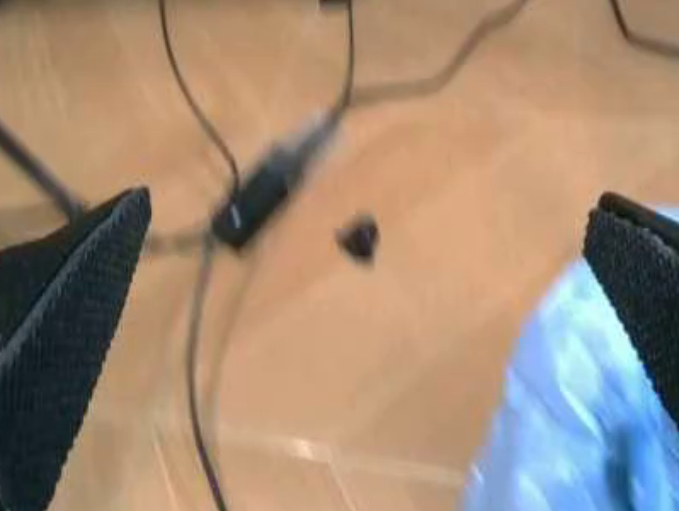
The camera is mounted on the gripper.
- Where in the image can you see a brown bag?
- This image doesn't seem to have a brown bag in it.
- farther from camera: the blue bag located at (x=635, y=438) or the point at (x=237, y=9)?
- The point at (x=237, y=9), it's more distant.
- So which is further, the point at (x=390, y=128) or the point at (x=159, y=46)?
- The point at (x=159, y=46) is further.
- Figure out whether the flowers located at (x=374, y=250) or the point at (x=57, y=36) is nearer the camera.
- I don't see the flowers anywhere in the frame.
